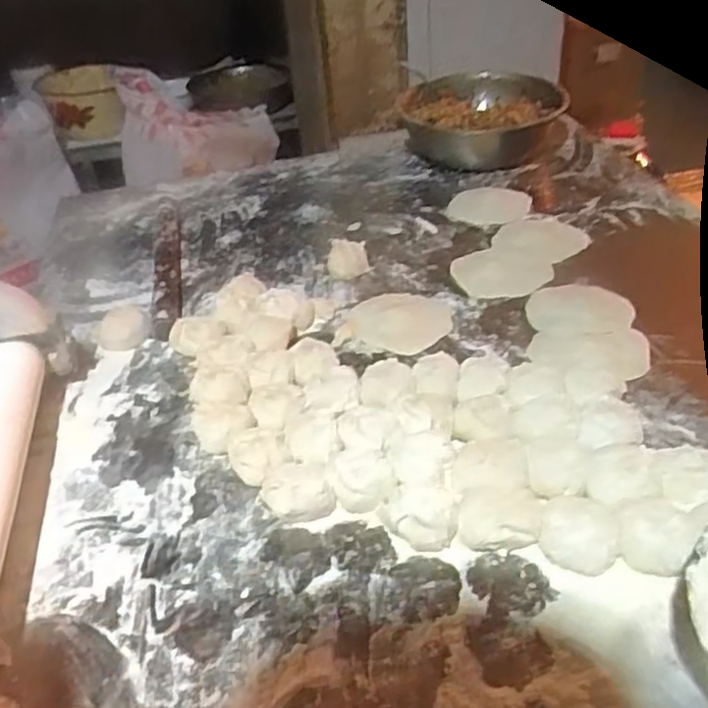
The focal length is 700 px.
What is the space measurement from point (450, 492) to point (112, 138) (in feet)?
4.438

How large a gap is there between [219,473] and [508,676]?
273 millimetres

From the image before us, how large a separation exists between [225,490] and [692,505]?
34.9cm

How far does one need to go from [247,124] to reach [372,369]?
103.4 cm

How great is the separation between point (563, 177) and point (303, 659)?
0.741 meters

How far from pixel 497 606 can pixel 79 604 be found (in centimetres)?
29.0

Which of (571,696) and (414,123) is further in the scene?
(414,123)

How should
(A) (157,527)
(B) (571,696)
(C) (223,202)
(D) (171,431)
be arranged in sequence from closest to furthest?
1. (B) (571,696)
2. (A) (157,527)
3. (D) (171,431)
4. (C) (223,202)

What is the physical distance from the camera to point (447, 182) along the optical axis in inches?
37.69

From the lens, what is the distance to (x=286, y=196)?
96.7cm

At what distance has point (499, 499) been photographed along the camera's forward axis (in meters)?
0.506

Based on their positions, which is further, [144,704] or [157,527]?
[157,527]

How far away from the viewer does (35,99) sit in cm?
151.1

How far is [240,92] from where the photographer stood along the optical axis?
5.127 ft

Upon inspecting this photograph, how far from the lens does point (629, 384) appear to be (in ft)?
2.013

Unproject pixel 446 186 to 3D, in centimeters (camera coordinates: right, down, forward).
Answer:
(12.5, -22.8, 95.4)

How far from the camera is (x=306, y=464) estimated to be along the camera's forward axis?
0.549 meters

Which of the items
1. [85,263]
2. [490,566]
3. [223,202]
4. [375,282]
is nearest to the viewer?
[490,566]

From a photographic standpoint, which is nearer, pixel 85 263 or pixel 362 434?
pixel 362 434

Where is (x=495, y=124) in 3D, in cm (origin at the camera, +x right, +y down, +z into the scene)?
(19.4, -31.5, 96.5)

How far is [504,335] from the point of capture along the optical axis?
0.689 metres

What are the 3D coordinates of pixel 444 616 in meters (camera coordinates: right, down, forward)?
(0.059, 0.172, 0.462)

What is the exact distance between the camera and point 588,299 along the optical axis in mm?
709
